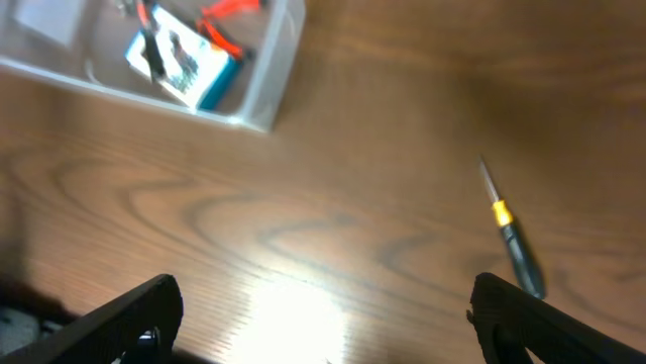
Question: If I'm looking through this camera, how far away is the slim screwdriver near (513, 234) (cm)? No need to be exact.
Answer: The camera is 32 cm from the slim screwdriver near (513, 234).

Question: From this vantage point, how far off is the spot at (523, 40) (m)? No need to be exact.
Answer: I'd estimate 0.34 m.

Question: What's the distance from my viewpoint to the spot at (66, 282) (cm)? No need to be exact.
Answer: The spot at (66, 282) sits about 42 cm away.

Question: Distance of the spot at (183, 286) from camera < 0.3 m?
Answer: No

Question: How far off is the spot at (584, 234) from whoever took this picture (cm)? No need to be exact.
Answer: About 32 cm from the camera.

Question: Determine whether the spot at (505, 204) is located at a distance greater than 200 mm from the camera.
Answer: Yes

